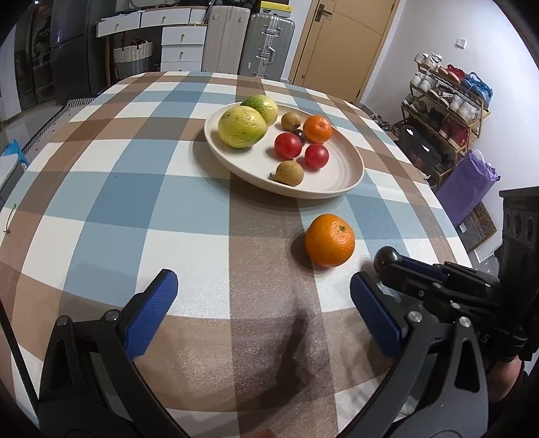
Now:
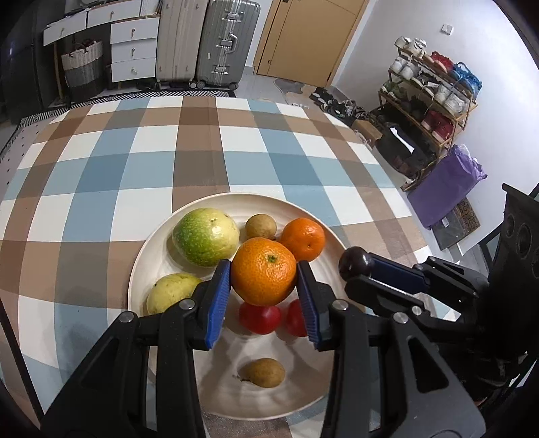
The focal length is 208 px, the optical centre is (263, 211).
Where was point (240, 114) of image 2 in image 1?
[279, 89]
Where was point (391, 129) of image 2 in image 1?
[408, 130]
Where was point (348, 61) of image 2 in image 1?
[375, 80]
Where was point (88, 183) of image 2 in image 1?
[173, 99]
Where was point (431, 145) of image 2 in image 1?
[449, 154]
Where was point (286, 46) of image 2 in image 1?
[318, 63]
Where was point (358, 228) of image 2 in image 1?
[362, 150]
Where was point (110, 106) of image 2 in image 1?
[182, 72]
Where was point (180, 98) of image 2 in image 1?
[236, 76]
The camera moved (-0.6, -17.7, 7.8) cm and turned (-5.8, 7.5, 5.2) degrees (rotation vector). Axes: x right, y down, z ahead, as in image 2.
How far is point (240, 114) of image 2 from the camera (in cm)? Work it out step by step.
In image 1: (279, 89)
Lens distortion: too large to triangulate
Estimated depth ≈ 34.2 cm
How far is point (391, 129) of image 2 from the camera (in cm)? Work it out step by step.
In image 1: (408, 130)
Lens distortion: too large to triangulate
Estimated depth ≈ 76.3 cm
